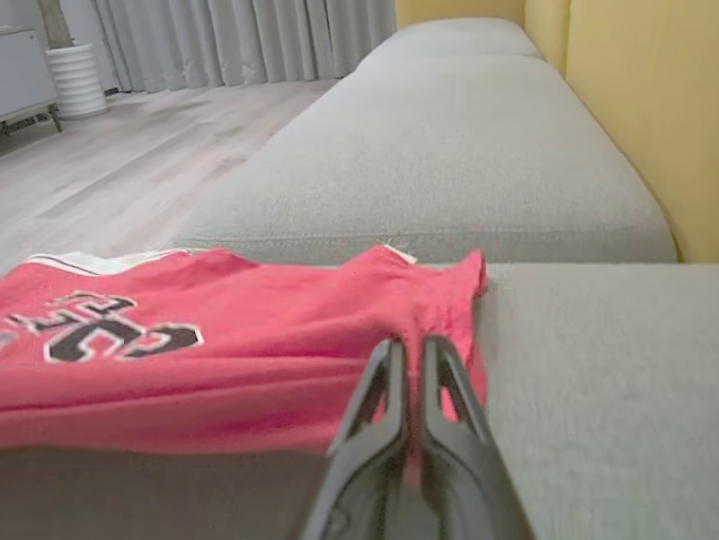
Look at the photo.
- Find the depth of the spot at pixel column 173, row 98. (in m) Just the number.
= 3.6
- The spot at pixel column 204, row 148: less than 1.9m from camera? Answer yes or no.
= No.
- Which one is more distant from the lens: the spot at pixel column 0, row 223 or the spot at pixel column 617, row 251?
= spot at pixel column 0, row 223
- For the spot at pixel column 203, row 129 and the spot at pixel column 536, row 199, which is farther from the camera?
= spot at pixel column 203, row 129
